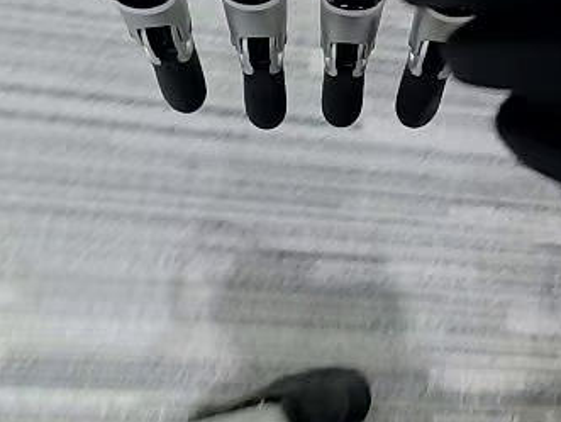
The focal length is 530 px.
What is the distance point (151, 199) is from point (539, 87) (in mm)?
557

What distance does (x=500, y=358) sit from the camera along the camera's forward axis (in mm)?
588

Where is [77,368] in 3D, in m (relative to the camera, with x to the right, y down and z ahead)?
(-0.203, 0.158, 0.535)

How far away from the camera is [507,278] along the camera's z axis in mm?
617

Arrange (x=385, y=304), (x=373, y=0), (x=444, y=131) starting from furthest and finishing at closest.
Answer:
(x=444, y=131), (x=385, y=304), (x=373, y=0)

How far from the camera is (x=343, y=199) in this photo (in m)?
0.62

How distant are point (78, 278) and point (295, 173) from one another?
0.26m

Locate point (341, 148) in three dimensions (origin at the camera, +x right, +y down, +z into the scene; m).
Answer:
(0.074, -0.076, 0.640)

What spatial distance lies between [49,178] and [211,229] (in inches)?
7.19

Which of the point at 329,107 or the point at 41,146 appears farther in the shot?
the point at 41,146

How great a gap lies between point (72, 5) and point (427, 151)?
0.47m

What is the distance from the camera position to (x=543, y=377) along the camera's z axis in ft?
1.92

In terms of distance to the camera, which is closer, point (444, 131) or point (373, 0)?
point (373, 0)

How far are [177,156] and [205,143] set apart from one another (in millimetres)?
37

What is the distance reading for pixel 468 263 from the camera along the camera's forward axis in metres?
0.62

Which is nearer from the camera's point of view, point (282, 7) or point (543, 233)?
point (282, 7)

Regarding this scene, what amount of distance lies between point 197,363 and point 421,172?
0.34 meters

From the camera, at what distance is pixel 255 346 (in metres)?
0.56

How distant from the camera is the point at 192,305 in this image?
56.6cm

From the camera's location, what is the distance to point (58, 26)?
0.64 metres

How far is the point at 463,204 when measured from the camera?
63.7 centimetres

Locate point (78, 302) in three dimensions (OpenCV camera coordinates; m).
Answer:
(-0.208, 0.095, 0.553)

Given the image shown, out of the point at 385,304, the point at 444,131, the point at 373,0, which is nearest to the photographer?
the point at 373,0
